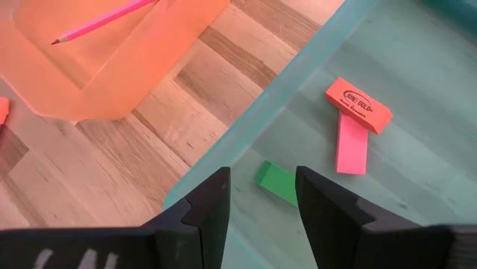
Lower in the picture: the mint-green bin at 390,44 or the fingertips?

The fingertips are lower in the picture.

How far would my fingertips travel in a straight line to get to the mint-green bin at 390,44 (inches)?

That's about 6.7 inches.

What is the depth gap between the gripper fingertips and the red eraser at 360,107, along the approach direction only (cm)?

8.2 centimetres ahead.

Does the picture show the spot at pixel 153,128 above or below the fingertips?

The spot at pixel 153,128 appears above the fingertips in the picture.

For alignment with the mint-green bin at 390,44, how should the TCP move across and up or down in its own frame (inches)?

It's 4.3 inches right and 2.2 inches up in the gripper's frame.

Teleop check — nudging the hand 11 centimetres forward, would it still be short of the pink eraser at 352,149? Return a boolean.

false

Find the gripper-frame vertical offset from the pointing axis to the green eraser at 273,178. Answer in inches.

The up/down move of the end effector in its own frame that lines it up with the green eraser at 273,178 is 1.7 inches down.

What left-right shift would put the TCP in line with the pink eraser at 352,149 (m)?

Just about 0.072 metres right.

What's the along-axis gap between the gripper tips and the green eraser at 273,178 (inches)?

2.7 inches in the pointing direction.

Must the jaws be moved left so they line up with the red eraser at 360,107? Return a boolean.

false

